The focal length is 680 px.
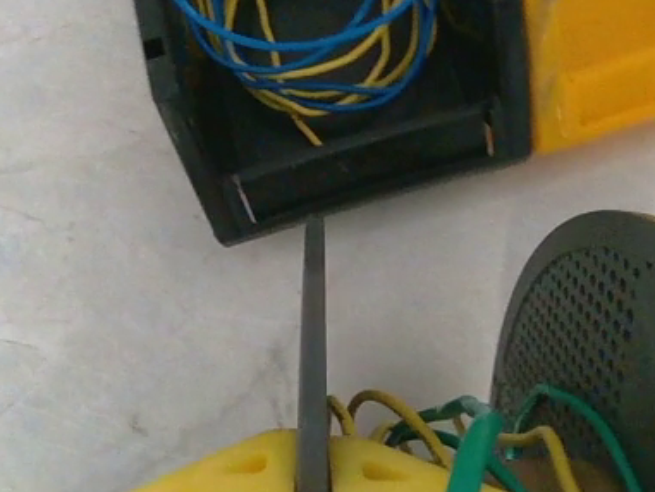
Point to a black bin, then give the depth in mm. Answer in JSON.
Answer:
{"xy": [205, 153], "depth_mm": 225}

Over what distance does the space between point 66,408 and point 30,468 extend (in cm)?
2.7

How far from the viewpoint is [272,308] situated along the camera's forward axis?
273 millimetres

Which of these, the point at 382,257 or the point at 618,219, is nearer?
the point at 618,219

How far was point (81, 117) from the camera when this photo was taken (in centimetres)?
29.8

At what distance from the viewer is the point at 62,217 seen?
0.289 meters

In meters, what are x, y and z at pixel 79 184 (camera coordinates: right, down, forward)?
(-0.108, -0.027, 0.291)

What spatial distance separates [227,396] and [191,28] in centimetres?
14.3

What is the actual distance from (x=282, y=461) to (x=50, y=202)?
24.4 centimetres

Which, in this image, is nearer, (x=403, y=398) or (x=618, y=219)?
(x=618, y=219)

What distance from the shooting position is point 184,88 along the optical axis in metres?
0.218

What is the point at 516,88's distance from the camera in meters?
0.228

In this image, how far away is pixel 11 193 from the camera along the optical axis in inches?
11.55

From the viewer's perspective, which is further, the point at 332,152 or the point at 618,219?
the point at 332,152

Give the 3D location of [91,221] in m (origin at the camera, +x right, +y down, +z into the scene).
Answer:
(-0.101, -0.011, 0.287)

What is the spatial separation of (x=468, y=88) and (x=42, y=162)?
0.186m

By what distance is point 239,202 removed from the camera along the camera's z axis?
0.784 ft

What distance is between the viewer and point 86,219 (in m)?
0.288
